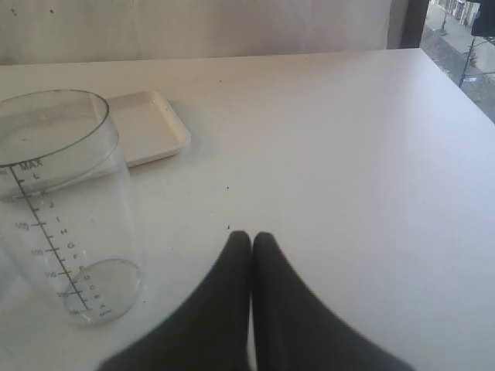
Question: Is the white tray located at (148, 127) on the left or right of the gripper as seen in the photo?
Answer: From what I can see, left.

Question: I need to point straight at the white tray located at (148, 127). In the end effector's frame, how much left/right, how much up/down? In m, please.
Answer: Move 0.131 metres to the left and 0.056 metres down.

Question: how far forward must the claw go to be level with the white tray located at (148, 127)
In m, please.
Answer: About 0.406 metres along the axis.

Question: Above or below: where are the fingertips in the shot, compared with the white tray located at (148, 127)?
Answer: The fingertips appear below the white tray located at (148, 127) in the shot.

